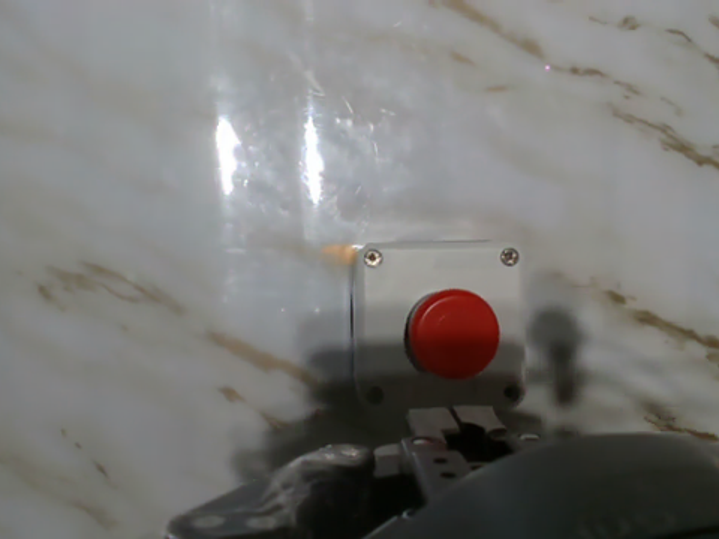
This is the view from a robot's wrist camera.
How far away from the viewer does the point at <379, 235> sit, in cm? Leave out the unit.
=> 35.6
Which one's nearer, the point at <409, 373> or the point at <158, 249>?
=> point at <409, 373>
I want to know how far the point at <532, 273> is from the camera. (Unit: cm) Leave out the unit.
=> 36.2
